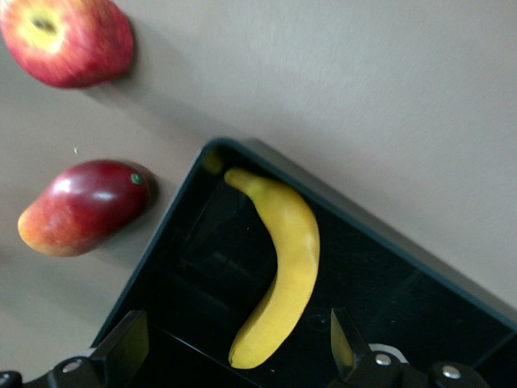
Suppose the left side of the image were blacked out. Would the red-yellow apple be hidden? yes
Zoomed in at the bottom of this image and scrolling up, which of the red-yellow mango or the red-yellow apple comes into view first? the red-yellow mango
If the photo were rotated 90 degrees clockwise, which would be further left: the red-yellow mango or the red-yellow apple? the red-yellow mango
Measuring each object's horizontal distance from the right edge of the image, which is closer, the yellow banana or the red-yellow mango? the yellow banana
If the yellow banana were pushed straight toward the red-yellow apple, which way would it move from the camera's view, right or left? left
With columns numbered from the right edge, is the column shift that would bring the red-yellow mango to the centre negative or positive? negative
